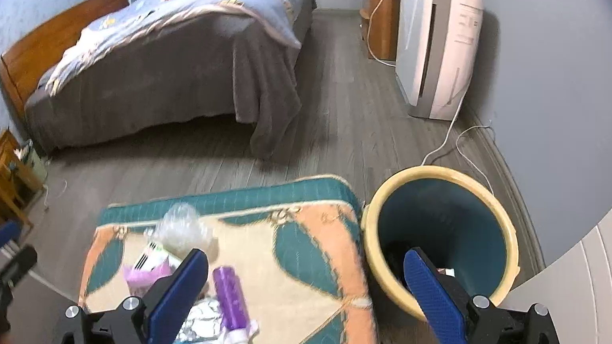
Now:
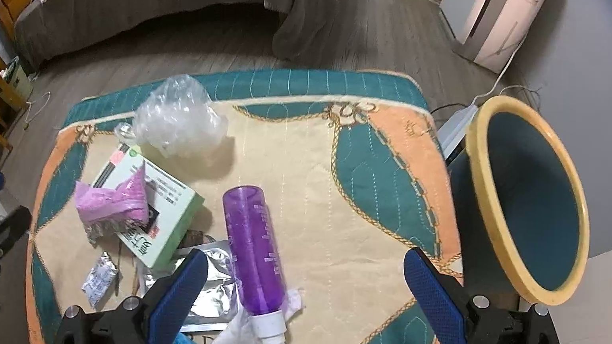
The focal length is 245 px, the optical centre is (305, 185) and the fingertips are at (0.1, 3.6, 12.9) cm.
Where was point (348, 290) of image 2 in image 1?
[284, 319]
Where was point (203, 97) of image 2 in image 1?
[196, 217]
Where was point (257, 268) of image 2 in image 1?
[232, 309]
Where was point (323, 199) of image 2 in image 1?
[268, 270]
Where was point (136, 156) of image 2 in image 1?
[161, 251]
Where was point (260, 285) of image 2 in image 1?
[233, 317]
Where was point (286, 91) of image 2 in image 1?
[245, 206]
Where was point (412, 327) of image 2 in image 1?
[325, 341]
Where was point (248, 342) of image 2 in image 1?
out of view
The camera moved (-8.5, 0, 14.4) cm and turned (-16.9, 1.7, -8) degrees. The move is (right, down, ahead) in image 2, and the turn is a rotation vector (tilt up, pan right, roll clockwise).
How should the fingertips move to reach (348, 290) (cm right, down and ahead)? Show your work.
Same point in image 1: (284, 319)
Lens distortion: too large to triangulate
Estimated depth: about 16.4 cm
Right of the camera: about 3.1 cm
Down from the camera: about 7.6 cm
Offset = (right, down, depth) - fingertips = (3.1, 7.6, 16.4) - (0.1, 3.6, 12.9) = (3.0, 4.0, 3.5) cm
Between the fingers? no
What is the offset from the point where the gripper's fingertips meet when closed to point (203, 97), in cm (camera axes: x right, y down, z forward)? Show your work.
Same point in image 1: (196, 217)
Lens distortion: too large to triangulate
Estimated depth: about 18.5 cm
Right of the camera: about -8.7 cm
Down from the camera: about -7.4 cm
Offset = (right, down, depth) - fingertips = (-8.7, -7.4, 18.5) - (0.1, 3.6, 12.9) = (-8.8, -11.0, 5.6) cm
Between the fingers? no
